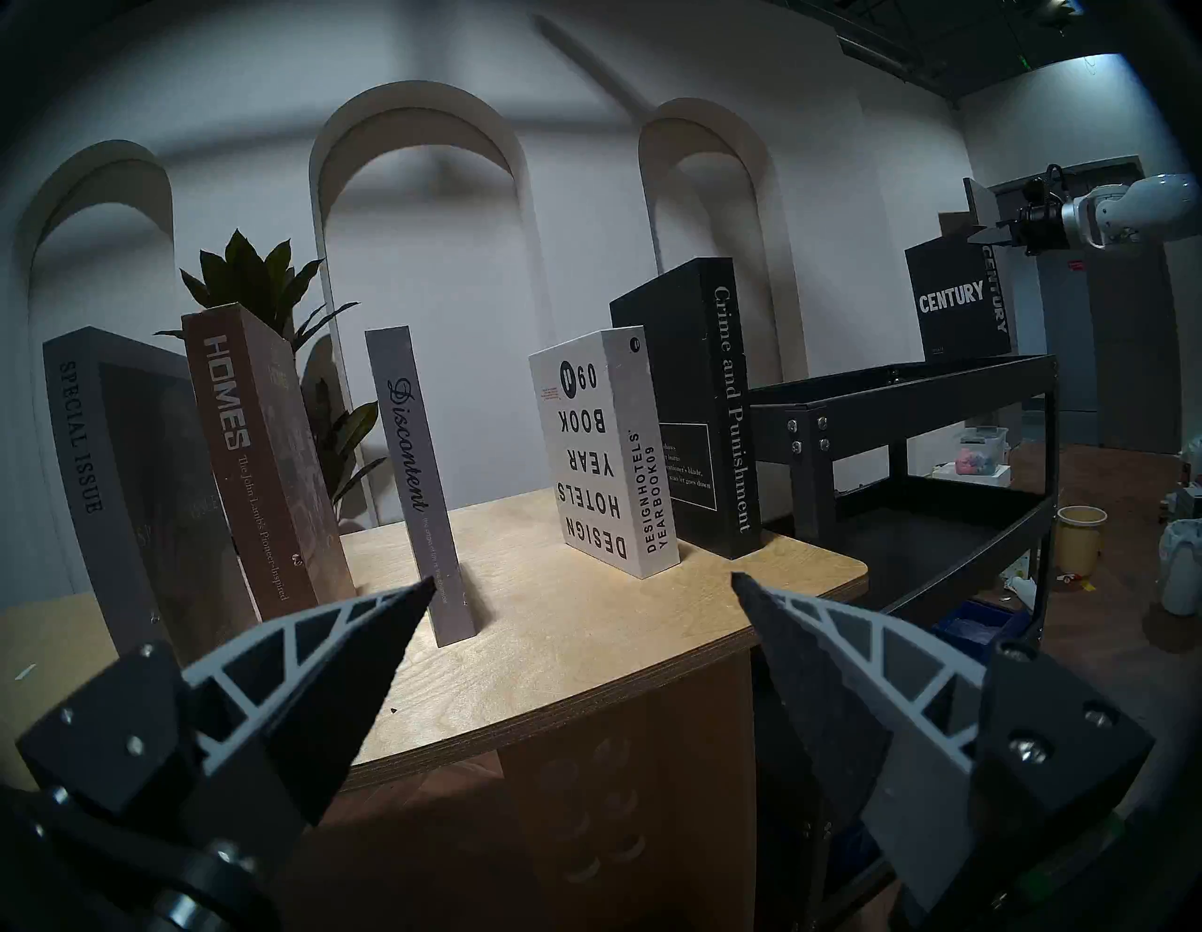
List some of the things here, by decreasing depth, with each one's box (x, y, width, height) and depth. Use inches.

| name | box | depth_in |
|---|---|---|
| clear plastic container | [955, 427, 53, 48] | 68.6 |
| green potted plant | [180, 229, 207, 277] | 45.8 |
| blue plastic bin | [932, 599, 99, 65] | 29.2 |
| black utility cart | [747, 355, 311, 284] | 27.5 |
| black book | [905, 234, 106, 127] | 27.3 |
| white book | [530, 326, 149, 253] | 15.9 |
| black book | [610, 258, 151, 301] | 15.8 |
| gray book | [366, 326, 111, 320] | 12.6 |
| brown book | [183, 304, 173, 316] | 11.2 |

